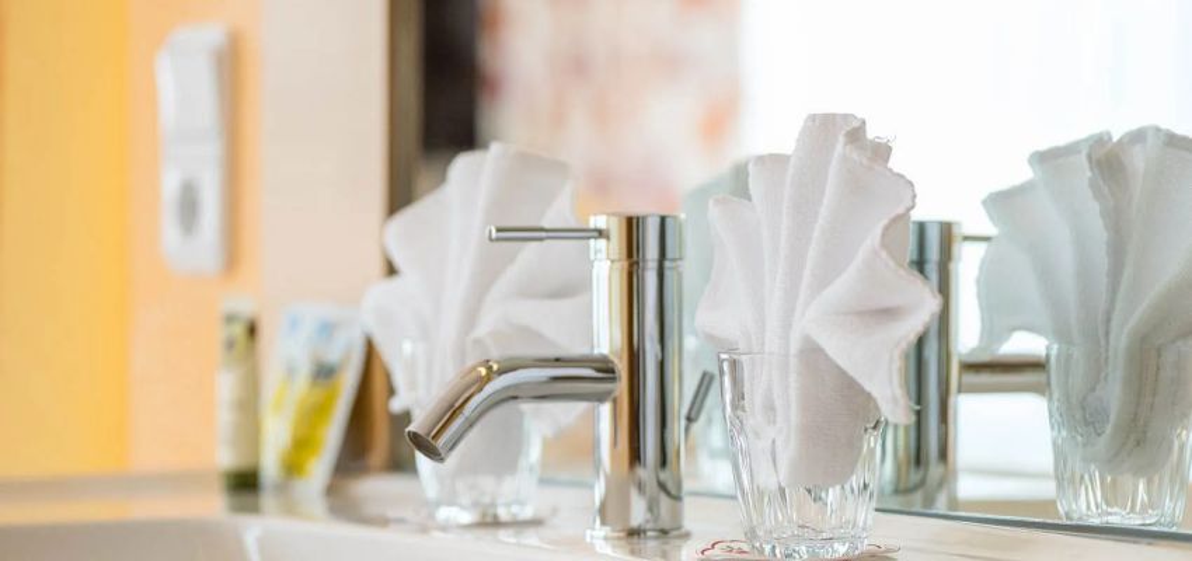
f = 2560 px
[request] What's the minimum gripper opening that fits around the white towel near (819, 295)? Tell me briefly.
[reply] Somewhere near 0.4 ft.
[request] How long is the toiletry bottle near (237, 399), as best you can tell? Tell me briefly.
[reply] Roughly 0.5 ft at its longest.
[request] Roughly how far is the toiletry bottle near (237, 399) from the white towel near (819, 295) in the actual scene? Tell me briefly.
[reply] Roughly 2.3 ft in a straight line.
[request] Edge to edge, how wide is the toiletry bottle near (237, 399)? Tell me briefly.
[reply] Around 0.1 ft across.
